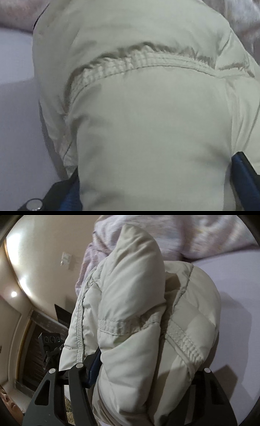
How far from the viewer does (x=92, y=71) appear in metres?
0.103

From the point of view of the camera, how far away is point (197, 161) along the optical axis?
0.092 metres

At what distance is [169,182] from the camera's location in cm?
8.5

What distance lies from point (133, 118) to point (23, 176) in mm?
131

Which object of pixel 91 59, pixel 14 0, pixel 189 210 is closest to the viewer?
pixel 189 210

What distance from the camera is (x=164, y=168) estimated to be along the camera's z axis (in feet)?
0.284

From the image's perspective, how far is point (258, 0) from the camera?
0.432 meters

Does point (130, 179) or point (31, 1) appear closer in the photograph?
point (130, 179)

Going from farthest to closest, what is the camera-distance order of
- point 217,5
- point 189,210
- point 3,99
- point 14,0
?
1. point 217,5
2. point 14,0
3. point 3,99
4. point 189,210

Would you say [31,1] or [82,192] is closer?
[82,192]

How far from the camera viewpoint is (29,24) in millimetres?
288

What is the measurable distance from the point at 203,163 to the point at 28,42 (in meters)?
0.286

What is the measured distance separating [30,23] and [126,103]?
268mm

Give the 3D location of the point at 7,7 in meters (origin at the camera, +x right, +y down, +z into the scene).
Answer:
(-0.172, -0.130, 0.254)

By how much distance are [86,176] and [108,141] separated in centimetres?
1.9

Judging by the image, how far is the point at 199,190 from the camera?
3.45 inches

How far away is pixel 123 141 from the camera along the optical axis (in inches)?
3.52

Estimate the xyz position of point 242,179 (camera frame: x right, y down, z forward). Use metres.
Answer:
(0.049, 0.034, 0.088)

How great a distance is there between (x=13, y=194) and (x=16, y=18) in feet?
0.775

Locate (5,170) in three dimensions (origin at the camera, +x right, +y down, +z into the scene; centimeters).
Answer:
(-10.5, 5.3, 16.0)

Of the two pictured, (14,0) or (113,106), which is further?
(14,0)

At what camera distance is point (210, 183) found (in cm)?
9.1
